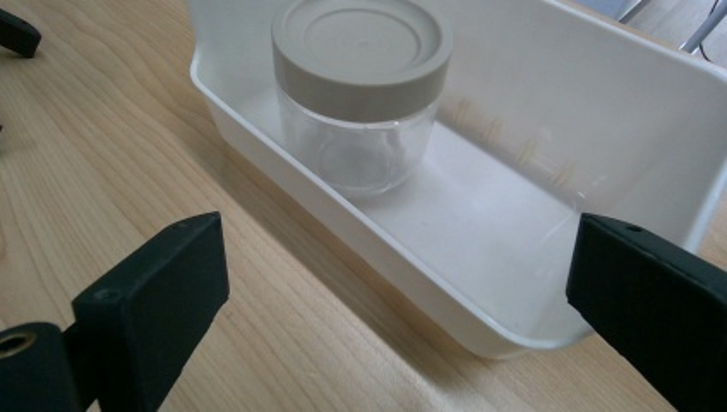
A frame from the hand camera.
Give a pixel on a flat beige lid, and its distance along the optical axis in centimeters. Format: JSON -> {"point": [362, 47], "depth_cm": 16.4}
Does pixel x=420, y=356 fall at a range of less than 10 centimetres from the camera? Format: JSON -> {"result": false}
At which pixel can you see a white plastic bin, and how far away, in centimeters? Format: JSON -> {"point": [530, 129], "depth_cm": 22.5}
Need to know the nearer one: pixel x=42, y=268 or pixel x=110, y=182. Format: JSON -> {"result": "pixel x=42, y=268"}
